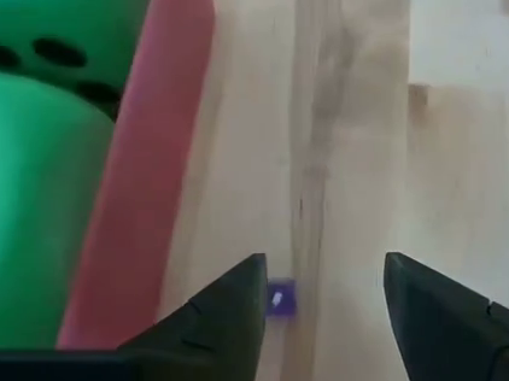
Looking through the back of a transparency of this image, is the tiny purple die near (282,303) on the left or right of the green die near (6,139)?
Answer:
Left
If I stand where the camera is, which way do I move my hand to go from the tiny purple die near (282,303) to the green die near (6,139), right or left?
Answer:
Left
